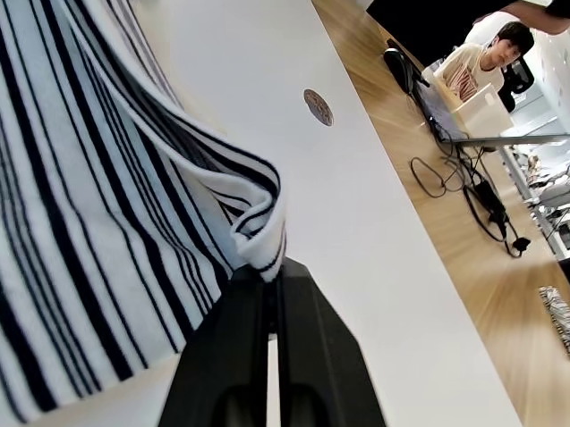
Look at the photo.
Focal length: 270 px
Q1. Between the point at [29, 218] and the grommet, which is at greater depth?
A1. the grommet

